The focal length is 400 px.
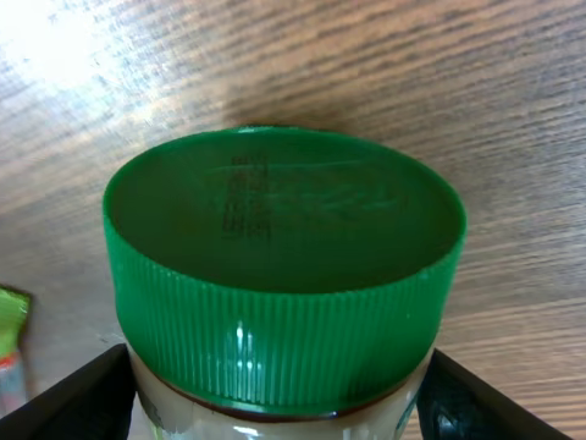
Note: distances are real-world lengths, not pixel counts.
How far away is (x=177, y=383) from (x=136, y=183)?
3.7 cm

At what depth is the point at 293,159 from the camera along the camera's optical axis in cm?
8.5

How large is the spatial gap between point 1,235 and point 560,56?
6.89 inches

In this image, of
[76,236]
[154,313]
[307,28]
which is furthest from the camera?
[76,236]

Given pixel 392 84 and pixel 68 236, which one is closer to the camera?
pixel 392 84

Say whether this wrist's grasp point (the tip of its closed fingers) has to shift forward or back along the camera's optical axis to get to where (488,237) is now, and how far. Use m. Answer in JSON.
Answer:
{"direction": "forward", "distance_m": 0.021}

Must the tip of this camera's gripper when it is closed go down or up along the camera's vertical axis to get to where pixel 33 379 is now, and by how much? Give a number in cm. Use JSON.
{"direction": "down", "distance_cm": 4.0}

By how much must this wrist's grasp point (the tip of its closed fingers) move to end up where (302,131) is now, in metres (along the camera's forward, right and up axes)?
(0.001, 0.006, 0.056)

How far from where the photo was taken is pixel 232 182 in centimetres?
7.8

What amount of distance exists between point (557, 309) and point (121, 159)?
0.141 m

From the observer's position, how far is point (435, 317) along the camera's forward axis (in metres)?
0.071

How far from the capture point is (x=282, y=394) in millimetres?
62

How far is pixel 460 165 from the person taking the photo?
0.106m

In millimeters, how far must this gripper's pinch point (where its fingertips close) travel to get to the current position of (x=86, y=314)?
95

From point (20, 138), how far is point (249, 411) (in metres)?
0.107

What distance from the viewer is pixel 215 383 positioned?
0.204ft

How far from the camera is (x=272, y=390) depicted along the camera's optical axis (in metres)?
0.061

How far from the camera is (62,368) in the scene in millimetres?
171

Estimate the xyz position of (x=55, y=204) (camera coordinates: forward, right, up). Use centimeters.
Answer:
(12.6, -7.8, 0.5)

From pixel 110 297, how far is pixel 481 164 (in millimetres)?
131

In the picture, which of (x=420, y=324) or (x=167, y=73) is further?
(x=167, y=73)

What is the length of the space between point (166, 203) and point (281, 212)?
0.069ft

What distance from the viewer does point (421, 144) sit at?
10.4cm

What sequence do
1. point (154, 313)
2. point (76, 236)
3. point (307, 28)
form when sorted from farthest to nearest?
1. point (76, 236)
2. point (307, 28)
3. point (154, 313)

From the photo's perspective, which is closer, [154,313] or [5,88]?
[154,313]

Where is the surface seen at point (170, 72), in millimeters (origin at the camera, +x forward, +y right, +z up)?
(101, -32, 38)

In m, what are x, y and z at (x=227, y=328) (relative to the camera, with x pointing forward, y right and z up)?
(0.058, -0.010, -0.016)
